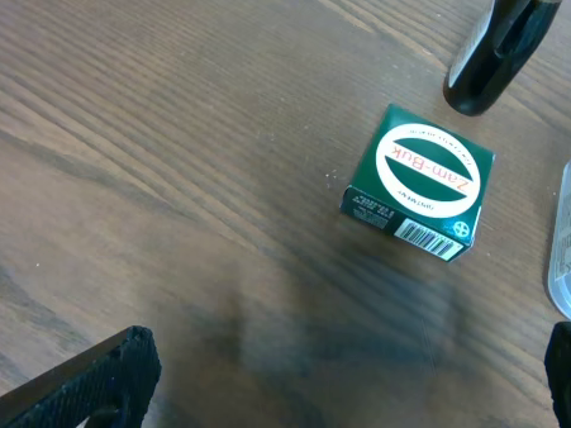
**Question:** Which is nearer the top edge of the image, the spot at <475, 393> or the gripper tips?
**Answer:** The gripper tips are closer to the top edge than the spot at <475, 393>.

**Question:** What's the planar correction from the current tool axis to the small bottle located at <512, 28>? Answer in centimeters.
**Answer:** Move the gripper 8.9 cm to the right and 5.9 cm up.

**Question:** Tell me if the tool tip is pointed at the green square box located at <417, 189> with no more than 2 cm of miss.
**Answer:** Nope

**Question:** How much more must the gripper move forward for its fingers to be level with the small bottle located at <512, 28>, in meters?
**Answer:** 0.162 m in the pointing direction.

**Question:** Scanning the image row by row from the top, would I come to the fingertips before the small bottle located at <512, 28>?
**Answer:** Nope.

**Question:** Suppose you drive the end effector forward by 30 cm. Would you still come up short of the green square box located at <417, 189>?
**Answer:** Nope

